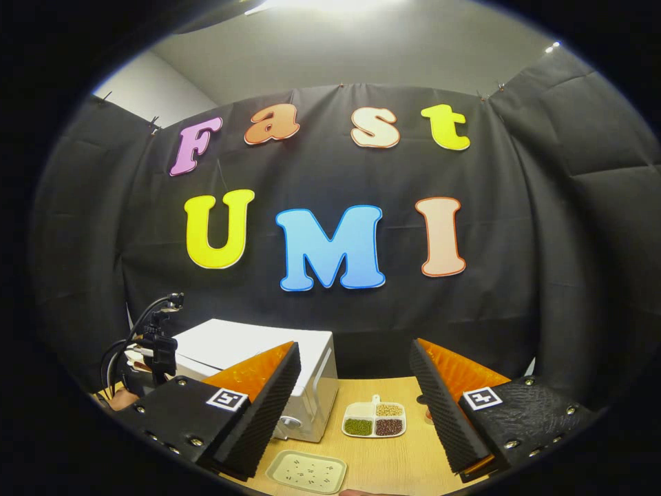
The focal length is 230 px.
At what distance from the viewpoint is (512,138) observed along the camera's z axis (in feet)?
1.695

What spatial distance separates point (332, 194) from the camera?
67.2cm

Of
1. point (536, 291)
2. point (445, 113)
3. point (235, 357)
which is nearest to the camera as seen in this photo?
point (235, 357)

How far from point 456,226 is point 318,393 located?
25.48 inches

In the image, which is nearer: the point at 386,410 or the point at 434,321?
the point at 386,410

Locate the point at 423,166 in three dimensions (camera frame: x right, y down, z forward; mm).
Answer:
(299, -311, 637)

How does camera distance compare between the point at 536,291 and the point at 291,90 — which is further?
the point at 291,90

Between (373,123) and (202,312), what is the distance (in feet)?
3.326

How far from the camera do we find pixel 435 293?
611 millimetres

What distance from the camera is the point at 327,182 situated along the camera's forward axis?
0.676m

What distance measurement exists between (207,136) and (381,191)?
0.808 metres

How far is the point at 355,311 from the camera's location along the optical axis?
0.648 m

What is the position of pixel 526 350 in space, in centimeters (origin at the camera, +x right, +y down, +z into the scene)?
(72.6, 44.3, 48.9)

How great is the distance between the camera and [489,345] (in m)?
0.549

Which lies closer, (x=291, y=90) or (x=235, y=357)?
(x=235, y=357)

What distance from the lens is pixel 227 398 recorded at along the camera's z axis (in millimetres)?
64

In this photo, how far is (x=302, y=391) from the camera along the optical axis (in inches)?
11.11

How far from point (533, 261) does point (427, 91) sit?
883 mm

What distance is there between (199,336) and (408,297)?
0.614 metres

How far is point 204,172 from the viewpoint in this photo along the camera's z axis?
732 mm

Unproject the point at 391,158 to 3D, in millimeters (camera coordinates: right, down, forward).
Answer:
(194, -340, 654)

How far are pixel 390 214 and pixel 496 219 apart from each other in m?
0.368

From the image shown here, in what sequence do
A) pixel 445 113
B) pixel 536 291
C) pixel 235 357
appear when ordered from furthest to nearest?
pixel 445 113 > pixel 536 291 > pixel 235 357
